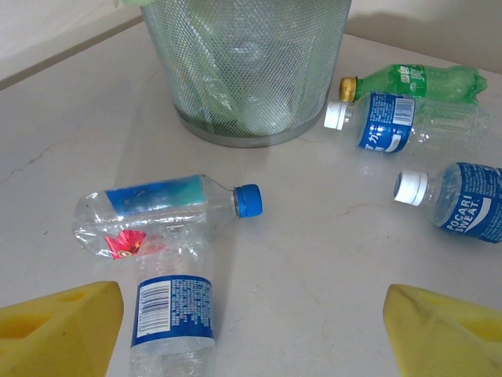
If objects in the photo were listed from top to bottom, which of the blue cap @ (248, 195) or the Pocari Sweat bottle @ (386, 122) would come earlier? The Pocari Sweat bottle
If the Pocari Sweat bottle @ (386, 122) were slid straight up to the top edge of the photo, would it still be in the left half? No
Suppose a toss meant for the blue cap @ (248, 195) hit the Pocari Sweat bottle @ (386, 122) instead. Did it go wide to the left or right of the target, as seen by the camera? Right
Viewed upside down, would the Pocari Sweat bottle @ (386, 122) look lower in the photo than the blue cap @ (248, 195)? Yes
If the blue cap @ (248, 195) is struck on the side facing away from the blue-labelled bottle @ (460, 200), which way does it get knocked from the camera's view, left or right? Right
